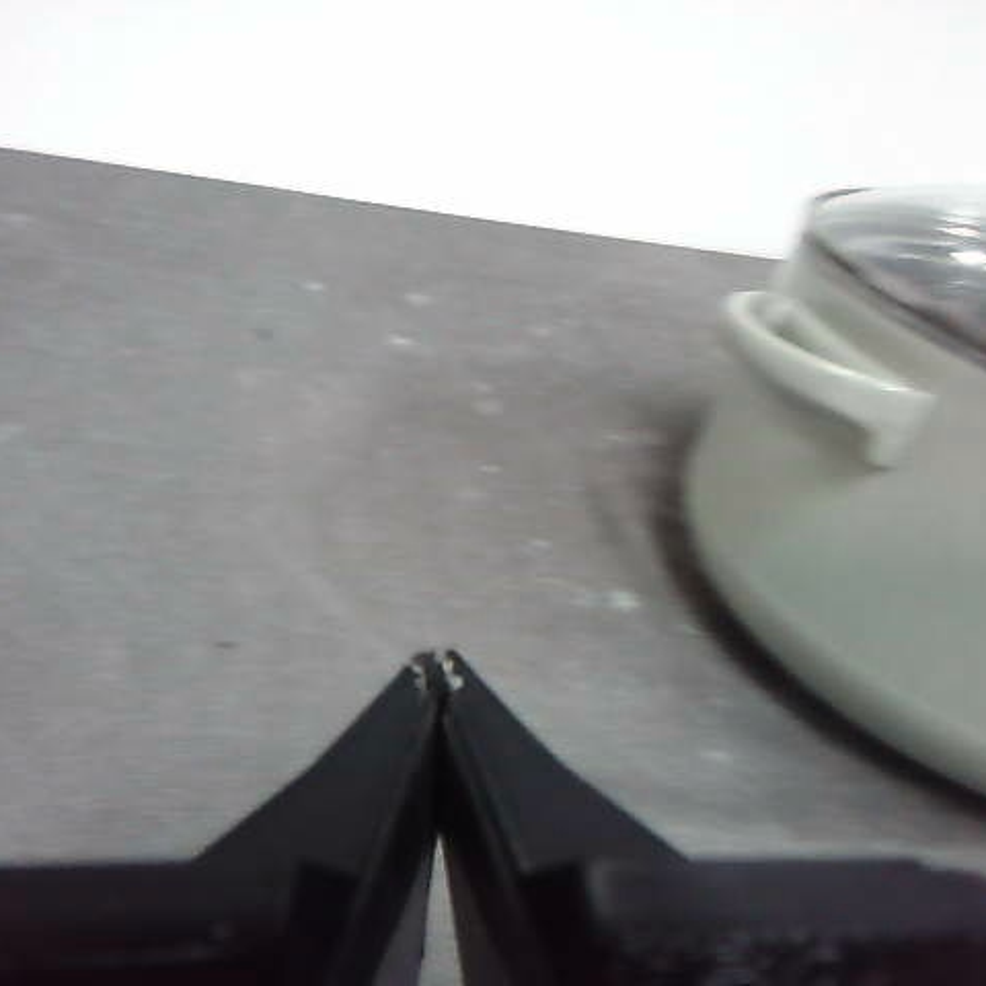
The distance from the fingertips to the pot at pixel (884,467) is 201 millimetres.
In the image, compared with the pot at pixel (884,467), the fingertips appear lower.
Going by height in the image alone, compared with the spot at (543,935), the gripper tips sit higher.
